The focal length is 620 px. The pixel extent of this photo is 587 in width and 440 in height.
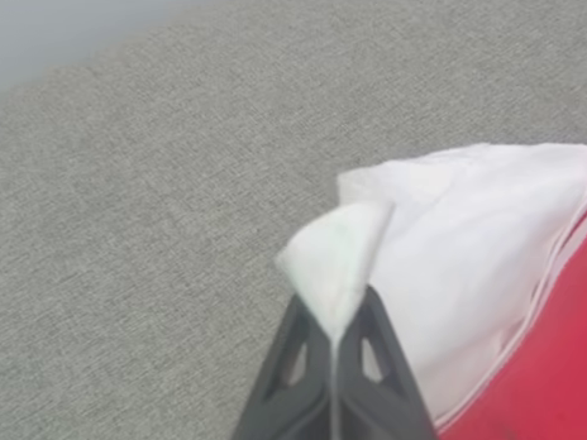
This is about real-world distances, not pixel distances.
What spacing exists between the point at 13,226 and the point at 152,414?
0.118 meters

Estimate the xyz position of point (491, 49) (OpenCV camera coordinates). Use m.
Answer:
(0.110, -0.095, 0.340)

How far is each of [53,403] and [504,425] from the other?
169 millimetres

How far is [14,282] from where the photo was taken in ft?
0.909

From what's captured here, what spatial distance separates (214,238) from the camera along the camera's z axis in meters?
0.279

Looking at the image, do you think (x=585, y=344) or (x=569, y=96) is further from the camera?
(x=569, y=96)

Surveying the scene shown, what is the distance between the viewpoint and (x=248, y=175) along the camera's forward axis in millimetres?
299

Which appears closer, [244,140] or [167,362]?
[167,362]

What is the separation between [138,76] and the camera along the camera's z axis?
0.357m

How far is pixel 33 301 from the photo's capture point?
270 mm

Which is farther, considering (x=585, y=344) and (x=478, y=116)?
(x=478, y=116)

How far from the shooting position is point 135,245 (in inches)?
11.08

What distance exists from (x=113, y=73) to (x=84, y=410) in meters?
0.196

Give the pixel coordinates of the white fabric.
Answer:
(338, 259)

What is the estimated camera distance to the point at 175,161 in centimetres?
31.0

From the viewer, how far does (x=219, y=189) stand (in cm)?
29.5

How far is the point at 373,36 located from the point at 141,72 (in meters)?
0.131

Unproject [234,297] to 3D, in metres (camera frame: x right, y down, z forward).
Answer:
(-0.024, 0.032, 0.260)
